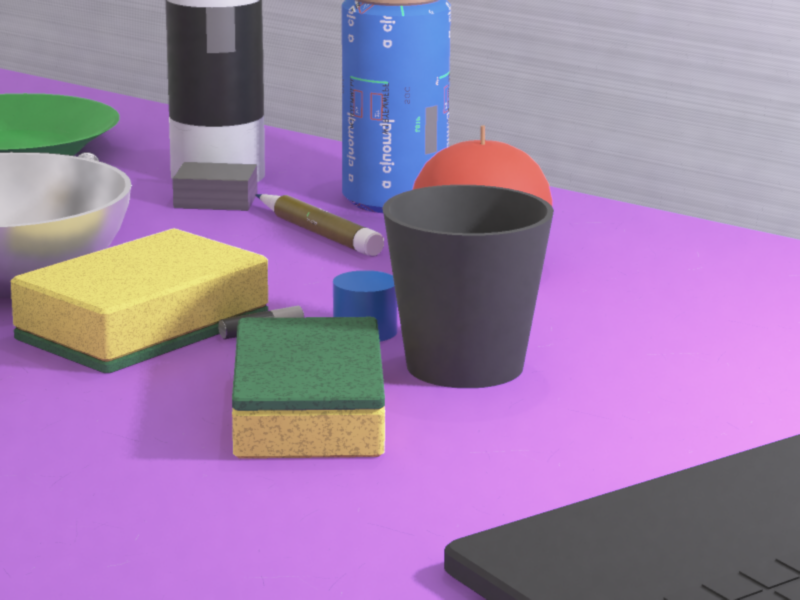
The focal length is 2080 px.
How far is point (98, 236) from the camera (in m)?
1.095
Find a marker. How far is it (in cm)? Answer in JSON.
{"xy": [325, 224], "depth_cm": 120.0}
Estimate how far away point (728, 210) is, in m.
1.516
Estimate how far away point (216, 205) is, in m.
1.259
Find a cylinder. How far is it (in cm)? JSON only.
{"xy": [367, 299], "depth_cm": 104.2}
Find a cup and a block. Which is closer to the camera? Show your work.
Cup: at (466, 279), depth ≈ 96.6 cm
Block: at (215, 186), depth ≈ 125.5 cm
Compare the depths: 96.6 < 125.5
Closer: cup
